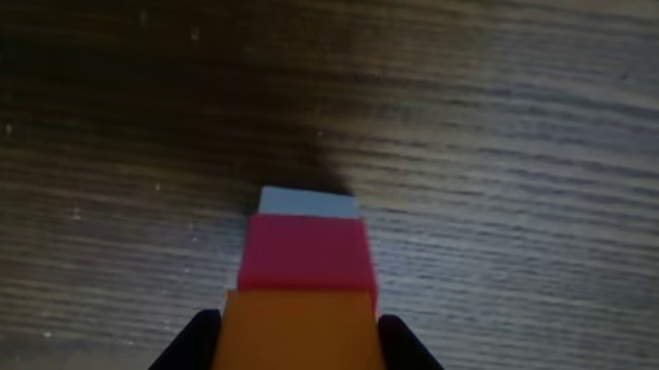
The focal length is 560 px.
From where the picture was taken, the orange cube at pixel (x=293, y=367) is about 85 millimetres away.
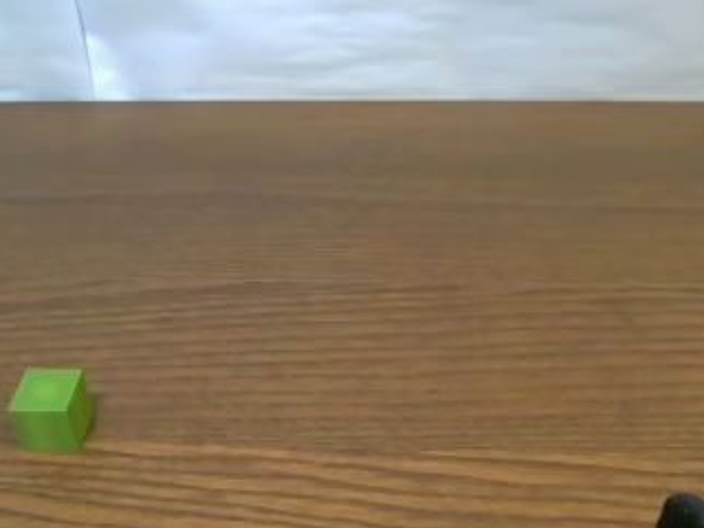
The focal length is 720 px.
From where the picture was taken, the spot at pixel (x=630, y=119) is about 610 millimetres away.
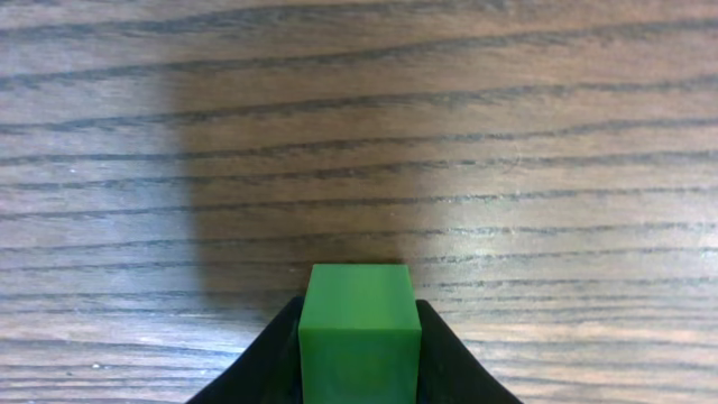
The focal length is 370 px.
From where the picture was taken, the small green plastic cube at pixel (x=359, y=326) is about 79 millimetres away.
